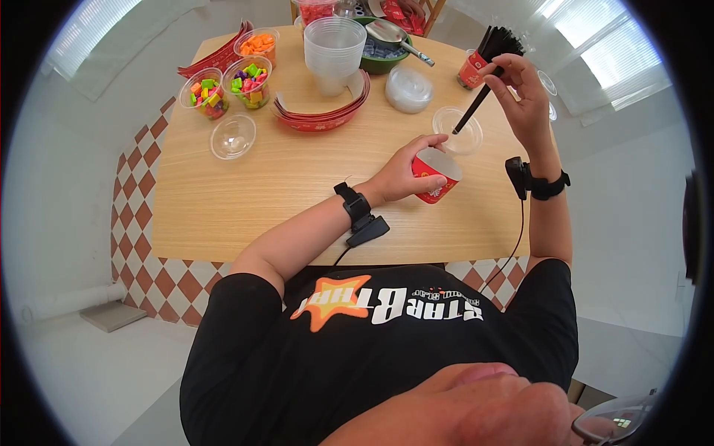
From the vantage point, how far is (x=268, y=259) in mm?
313

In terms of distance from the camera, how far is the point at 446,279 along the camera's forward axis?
29.0cm

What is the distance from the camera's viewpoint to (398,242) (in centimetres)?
40.2

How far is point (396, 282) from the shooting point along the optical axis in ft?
0.924

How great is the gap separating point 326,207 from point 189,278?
3.876 feet

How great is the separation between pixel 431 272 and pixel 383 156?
23.7 centimetres

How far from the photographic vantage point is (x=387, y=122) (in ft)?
1.372

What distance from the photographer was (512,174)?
292 millimetres

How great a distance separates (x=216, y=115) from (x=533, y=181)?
57.7 centimetres

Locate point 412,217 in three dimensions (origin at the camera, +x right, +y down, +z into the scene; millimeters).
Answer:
(112, -18, 414)

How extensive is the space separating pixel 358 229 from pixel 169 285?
130.7 cm

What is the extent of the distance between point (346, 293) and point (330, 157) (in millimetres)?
258

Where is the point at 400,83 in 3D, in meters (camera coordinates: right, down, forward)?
(0.095, -0.284, 0.379)

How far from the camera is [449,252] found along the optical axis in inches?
17.13

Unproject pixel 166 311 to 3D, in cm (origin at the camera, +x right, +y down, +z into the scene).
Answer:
(-116.5, 52.5, 101.0)

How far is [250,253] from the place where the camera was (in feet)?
1.029

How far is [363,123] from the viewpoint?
0.414 m

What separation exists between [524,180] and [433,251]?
0.716ft
